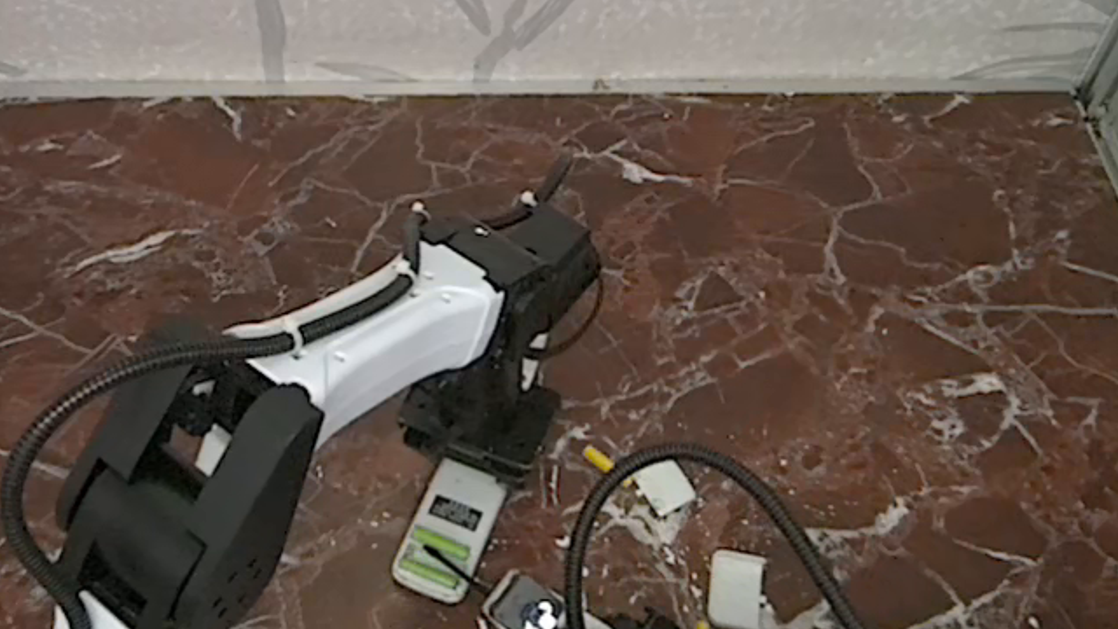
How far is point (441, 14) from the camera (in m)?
1.234
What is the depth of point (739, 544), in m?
0.955
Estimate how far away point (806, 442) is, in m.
1.009
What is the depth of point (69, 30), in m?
1.241
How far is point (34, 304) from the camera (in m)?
1.093
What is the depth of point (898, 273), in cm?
111.9
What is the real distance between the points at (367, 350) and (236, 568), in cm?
12.4
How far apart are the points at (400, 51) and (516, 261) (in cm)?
54.4
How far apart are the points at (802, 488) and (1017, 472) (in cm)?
16.9
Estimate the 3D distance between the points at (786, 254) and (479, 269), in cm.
48.0
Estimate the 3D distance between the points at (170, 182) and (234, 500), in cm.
64.7
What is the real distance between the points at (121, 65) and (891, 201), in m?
0.747
